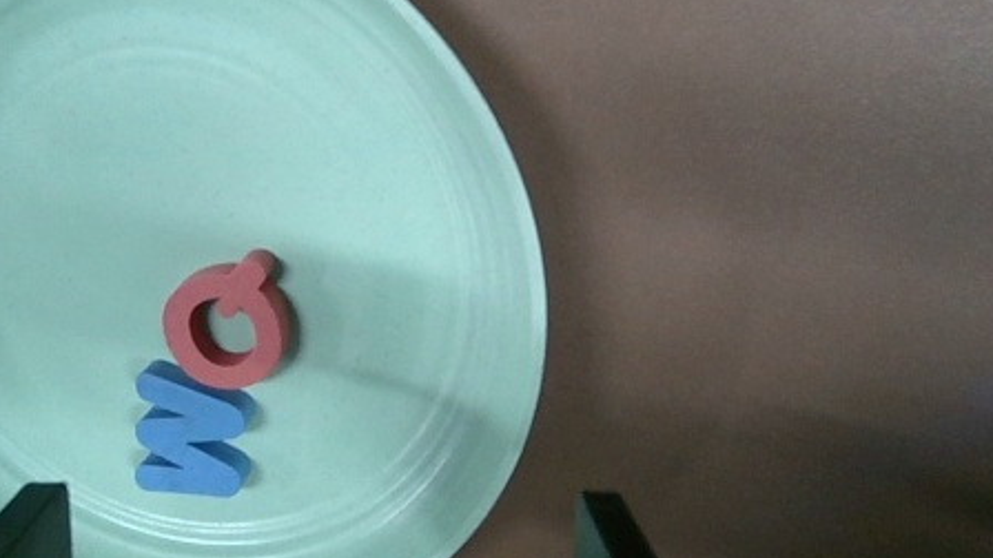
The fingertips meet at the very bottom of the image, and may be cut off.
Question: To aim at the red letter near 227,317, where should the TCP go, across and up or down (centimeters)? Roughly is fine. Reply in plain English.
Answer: Aligning the claw with the red letter near 227,317 in the tool frame takes 3cm left and 3cm up.

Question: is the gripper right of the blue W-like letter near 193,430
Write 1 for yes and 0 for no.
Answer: 1

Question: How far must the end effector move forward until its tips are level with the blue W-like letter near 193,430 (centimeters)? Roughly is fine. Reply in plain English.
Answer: Projected onto the approach axis, the distance from the fingertips to the blue W-like letter near 193,430 comes to 7cm.

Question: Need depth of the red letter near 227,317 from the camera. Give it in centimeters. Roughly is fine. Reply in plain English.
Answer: The red letter near 227,317 is at a depth of 22cm.

